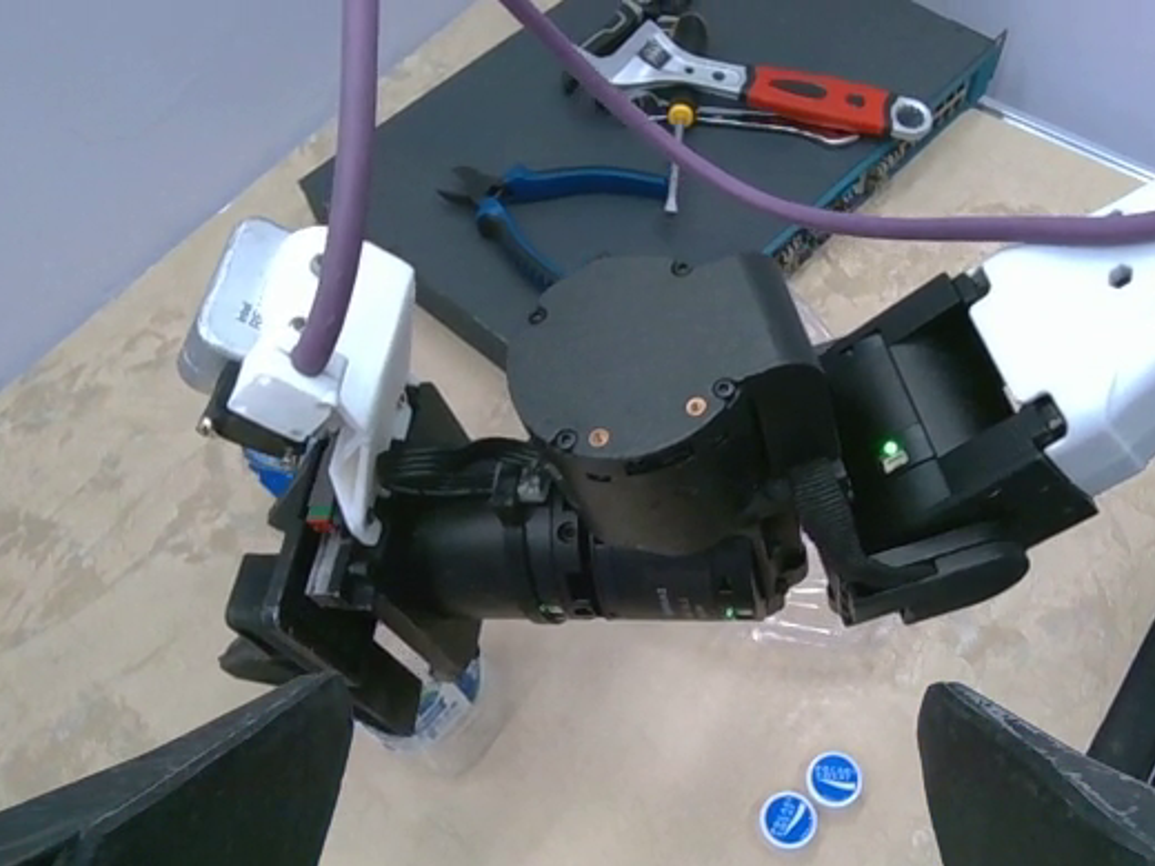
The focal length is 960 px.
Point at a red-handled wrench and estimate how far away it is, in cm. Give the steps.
Position in the image: (845, 105)
Edges: (614, 52), (926, 110)
Apparent span = √((926 - 614)² + (110 - 52)²) = 317 px
Actual span ≈ 22.2 cm
Distance from the camera = focal length · actual span / apparent span = 960 · 22.2 / 317 = 67.2 cm
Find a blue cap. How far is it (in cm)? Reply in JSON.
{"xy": [834, 778], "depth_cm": 50.5}
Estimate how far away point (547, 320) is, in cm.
22.2
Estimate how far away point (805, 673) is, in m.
0.54
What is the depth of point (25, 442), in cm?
62.2
